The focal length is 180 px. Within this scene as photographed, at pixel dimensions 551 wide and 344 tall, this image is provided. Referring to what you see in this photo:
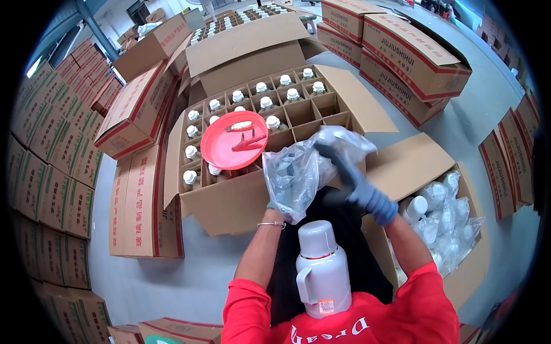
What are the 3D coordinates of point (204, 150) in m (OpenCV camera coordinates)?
(-0.242, -0.068, 0.556)

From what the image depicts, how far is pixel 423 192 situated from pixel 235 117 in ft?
2.77

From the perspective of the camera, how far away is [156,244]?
68.5cm

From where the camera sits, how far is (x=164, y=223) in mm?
814

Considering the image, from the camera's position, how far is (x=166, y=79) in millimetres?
1048

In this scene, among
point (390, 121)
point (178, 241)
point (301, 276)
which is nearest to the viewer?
point (301, 276)

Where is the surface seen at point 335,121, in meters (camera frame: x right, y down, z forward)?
(0.215, -0.179, 0.592)

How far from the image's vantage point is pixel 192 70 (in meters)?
0.77

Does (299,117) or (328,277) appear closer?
(328,277)

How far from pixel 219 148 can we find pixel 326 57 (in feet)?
4.79

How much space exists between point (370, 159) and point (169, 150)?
97.4 centimetres

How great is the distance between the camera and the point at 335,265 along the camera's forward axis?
33.5cm

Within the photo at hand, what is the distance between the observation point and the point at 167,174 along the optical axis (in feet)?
2.47

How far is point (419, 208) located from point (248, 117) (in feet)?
2.53

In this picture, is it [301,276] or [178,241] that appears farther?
[178,241]

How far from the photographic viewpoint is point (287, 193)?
368 mm

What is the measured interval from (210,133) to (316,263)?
52.5cm

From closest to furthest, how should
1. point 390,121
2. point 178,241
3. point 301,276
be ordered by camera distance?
point 301,276 → point 390,121 → point 178,241

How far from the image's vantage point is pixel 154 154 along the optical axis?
2.906ft

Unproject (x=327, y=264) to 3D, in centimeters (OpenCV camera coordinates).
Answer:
(11.0, 20.3, 33.3)

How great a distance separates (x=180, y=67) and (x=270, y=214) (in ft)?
5.11

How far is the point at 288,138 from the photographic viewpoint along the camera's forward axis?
1.945 ft
